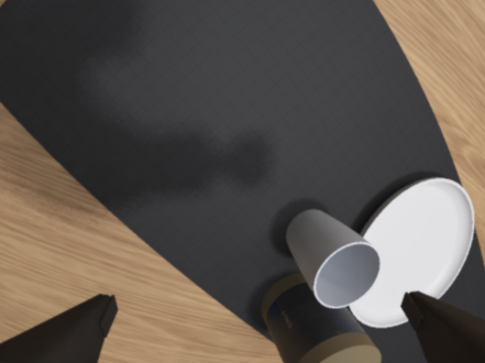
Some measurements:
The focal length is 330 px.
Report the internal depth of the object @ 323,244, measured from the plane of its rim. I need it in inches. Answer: 2.4
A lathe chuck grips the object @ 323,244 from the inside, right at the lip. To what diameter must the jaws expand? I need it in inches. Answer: 1.9
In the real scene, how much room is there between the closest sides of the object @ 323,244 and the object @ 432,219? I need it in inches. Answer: 0.6
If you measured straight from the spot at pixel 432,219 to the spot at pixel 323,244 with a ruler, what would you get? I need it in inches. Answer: 6.2
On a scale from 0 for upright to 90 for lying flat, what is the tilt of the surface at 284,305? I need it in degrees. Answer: 0
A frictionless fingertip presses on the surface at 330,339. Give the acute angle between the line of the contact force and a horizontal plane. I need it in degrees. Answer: 1
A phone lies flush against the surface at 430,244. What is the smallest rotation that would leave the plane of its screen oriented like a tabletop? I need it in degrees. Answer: 0
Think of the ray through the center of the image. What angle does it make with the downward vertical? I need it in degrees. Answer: 22
